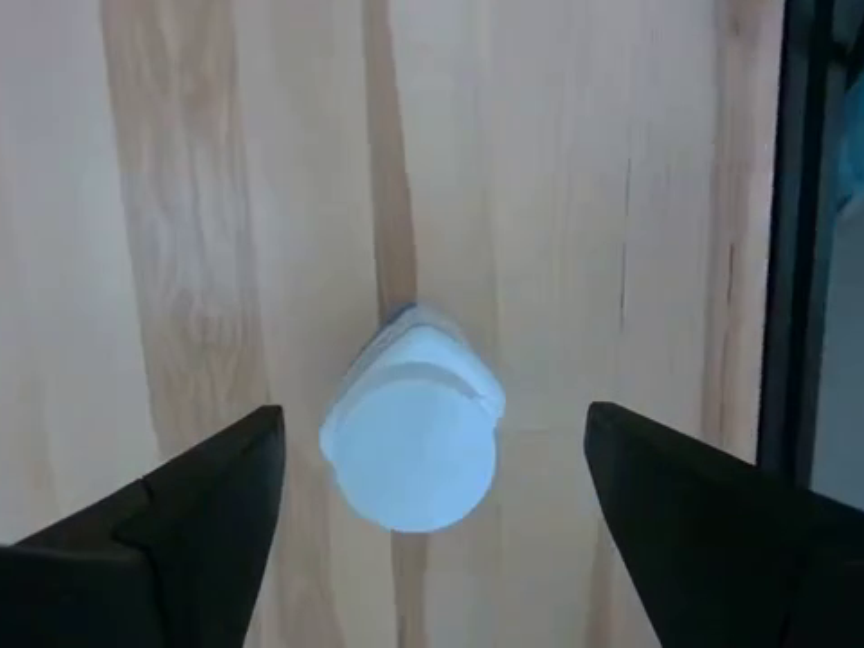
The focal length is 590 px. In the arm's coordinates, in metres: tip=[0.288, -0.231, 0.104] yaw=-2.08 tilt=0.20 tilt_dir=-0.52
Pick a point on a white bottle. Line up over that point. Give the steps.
White bottle: at (418, 407)
Spot straight below the gripper: (426, 397)
Offset right in the image ≈ -0.002 m
Offset up in the image ≈ -0.002 m
Image right, in the arm's axes = (cos(yaw), sin(yaw)) = (cos(-2.08), sin(-2.08)) = (-0.487, -0.873)
Image up, in the arm's axes = (-sin(yaw), cos(yaw)) = (0.873, -0.487)
Move = offset right × image right + offset up × image up = -0.002 × (-0.487, -0.873) + (-0.002) × (0.873, -0.487) = (-0.001, 0.003) m
Goal = tip + move = (0.288, -0.231) + (-0.001, 0.003) = (0.287, -0.228) m
Distance to move = √((-0.001)² + 0.003²) = 0.003 m
Lined up to begin with (within 0.02 m)? 0.003 < 0.02, so yes
